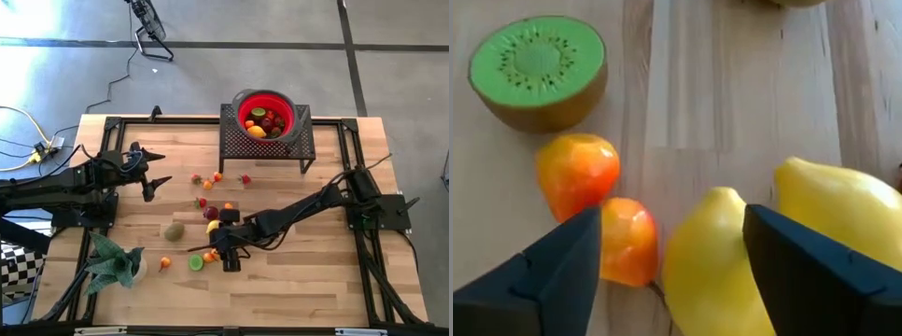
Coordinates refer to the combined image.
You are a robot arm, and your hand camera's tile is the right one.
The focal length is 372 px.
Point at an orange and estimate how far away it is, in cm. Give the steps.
Location: (628, 239)
Opposite edges: (629, 199), (629, 286)
Span in pixels = 286 - 199 = 87 px
True span ≈ 3.1 cm
Distance = focal length × true span / span in pixels = 372 × 3.1 / 87 = 13.3 cm
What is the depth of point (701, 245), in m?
0.119
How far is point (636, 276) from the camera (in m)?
0.133
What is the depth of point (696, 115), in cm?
16.8
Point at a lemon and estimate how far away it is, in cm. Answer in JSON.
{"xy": [711, 275], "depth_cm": 11.6}
